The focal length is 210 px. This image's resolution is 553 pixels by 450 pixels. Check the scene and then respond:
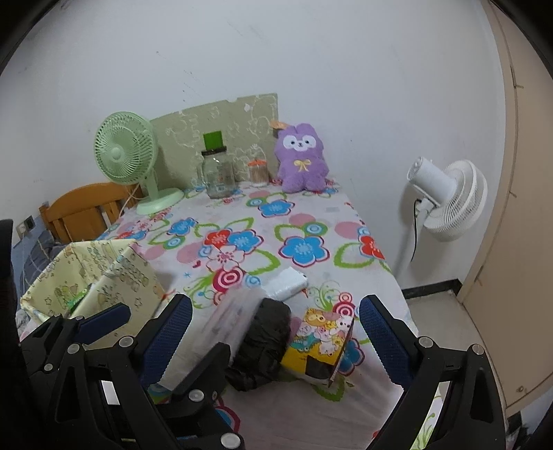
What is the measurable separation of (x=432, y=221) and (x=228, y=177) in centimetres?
64.3

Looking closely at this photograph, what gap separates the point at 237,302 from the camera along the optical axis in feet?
0.647

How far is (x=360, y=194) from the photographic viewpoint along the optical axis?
72.3cm

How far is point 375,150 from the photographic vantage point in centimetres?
64.3

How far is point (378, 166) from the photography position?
0.669 metres

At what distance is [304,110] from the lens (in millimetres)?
597

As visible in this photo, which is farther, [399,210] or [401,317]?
[399,210]

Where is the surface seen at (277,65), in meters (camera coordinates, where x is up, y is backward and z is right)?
(0.493, -0.526, 0.004)

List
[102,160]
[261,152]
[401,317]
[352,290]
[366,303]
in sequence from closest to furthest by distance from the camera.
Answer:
[366,303] < [401,317] < [352,290] < [102,160] < [261,152]

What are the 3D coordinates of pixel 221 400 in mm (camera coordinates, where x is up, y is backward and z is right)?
(-163, -145, -51)

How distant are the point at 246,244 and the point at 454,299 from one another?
135.4cm

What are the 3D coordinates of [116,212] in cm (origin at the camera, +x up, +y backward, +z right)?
(6.7, -73.8, -69.2)

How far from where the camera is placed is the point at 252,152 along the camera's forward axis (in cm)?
67.0

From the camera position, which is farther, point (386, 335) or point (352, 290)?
point (352, 290)

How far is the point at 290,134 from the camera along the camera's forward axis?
0.583 metres

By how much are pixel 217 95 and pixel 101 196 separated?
0.653 meters

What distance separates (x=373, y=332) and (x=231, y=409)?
15.3 cm

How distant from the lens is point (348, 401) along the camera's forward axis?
13.3cm

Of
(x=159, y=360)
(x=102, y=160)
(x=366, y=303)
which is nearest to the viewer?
(x=159, y=360)

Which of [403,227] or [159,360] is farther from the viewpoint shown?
[403,227]

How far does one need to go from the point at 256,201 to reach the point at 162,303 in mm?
352

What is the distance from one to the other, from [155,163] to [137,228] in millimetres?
314

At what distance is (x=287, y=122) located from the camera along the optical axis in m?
0.620
